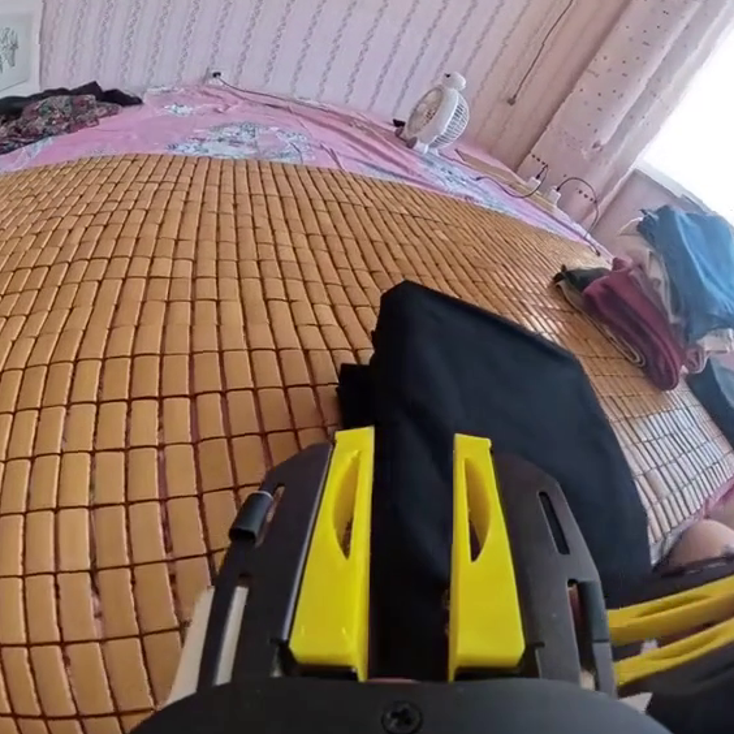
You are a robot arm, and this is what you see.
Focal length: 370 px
**Question:** what depth is the spot at <648, 165> at
Answer in a sentence.
**Answer:** From where the picture was taken, the spot at <648, 165> is about 1.522m away.

**Question:** depth from camera for the spot at <323, 273>
Answer in a sentence.
**Answer:** The z-distance from the camera to the spot at <323, 273> is 0.463m.

**Question:** Quick one: the spot at <275, 447> or the spot at <358, 129>, which is farther out from the camera? Answer in a sentence.
**Answer:** In this photo, of the spot at <358, 129> and the spot at <275, 447>, the more distant one is the spot at <358, 129>.

**Question:** What's the straight distance from the spot at <648, 165> over to the spot at <245, 453>? Answer in a sentence.
**Answer:** distance from the spot at <648, 165> to the spot at <245, 453> is roughly 2.404m

**Question:** Kindly provide the distance between the spot at <358, 129> and the spot at <275, 447>. Answer in a sentence.
**Answer:** Between the spot at <358, 129> and the spot at <275, 447>, the distance is 1.316m.

**Question:** Please determine how far apart the spot at <637, 327> and the spot at <262, 594> are. Answer in a sentence.
**Answer:** The segment joining the spot at <637, 327> and the spot at <262, 594> has a length of 0.741m.

**Question:** Relative to the camera, is the spot at <637, 327> nearer than the spot at <262, 594>?
**Answer:** no

**Question:** Has the spot at <245, 453> got more than 0.1m of space between it and the camera?
**Answer:** yes

